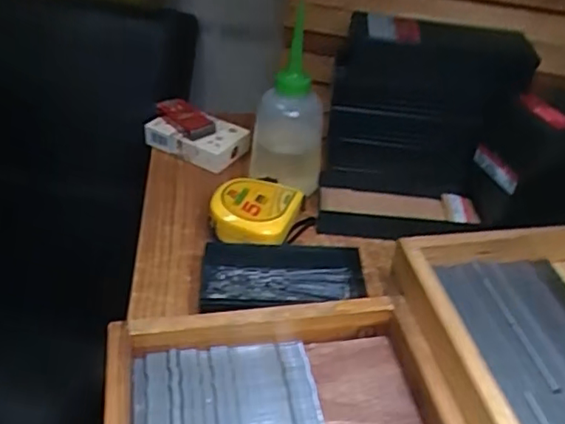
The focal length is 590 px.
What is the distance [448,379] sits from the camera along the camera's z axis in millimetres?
350

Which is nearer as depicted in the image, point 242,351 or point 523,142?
point 242,351

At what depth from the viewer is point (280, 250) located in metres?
0.46

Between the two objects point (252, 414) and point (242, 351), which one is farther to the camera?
point (242, 351)

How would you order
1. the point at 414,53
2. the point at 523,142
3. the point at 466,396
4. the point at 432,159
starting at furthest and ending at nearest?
the point at 432,159
the point at 414,53
the point at 523,142
the point at 466,396

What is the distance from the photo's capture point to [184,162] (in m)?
0.59

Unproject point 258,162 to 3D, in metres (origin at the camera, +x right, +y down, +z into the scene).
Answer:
(-0.022, -0.046, 0.550)

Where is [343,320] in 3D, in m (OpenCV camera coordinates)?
(0.041, 0.074, 0.404)

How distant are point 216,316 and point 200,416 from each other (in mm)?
64

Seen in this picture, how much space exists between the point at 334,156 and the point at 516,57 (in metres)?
0.17

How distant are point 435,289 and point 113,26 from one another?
1.544 feet

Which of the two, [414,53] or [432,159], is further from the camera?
[432,159]

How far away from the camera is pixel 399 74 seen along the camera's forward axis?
49.4 cm

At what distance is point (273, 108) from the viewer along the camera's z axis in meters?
0.51

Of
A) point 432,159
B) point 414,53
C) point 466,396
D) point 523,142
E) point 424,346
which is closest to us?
point 466,396

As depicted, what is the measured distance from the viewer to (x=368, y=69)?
47.0cm

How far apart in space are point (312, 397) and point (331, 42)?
1.094ft

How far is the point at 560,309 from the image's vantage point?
406 millimetres

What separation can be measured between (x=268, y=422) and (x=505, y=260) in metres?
0.21

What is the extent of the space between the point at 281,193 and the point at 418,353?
0.18m

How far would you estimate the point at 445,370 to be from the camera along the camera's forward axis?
353 mm

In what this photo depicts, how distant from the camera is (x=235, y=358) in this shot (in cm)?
39.1

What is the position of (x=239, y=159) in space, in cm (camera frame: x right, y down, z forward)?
(-4.2, -5.2, 57.9)
